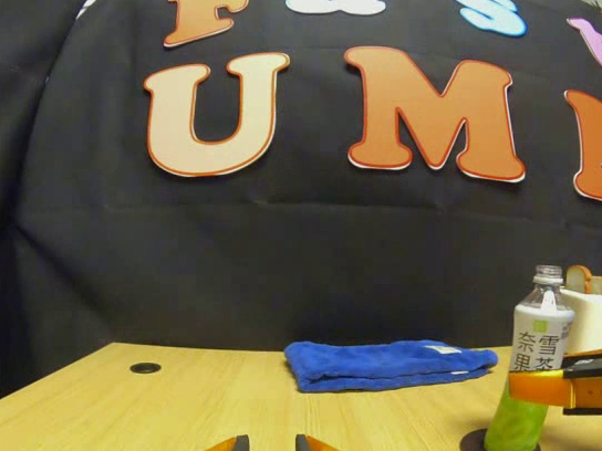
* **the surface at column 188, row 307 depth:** 0.686 m
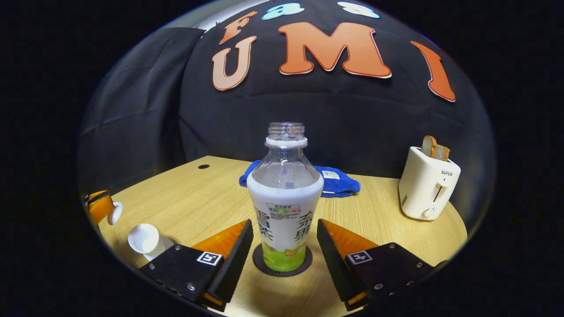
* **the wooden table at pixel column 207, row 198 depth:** 0.311 m
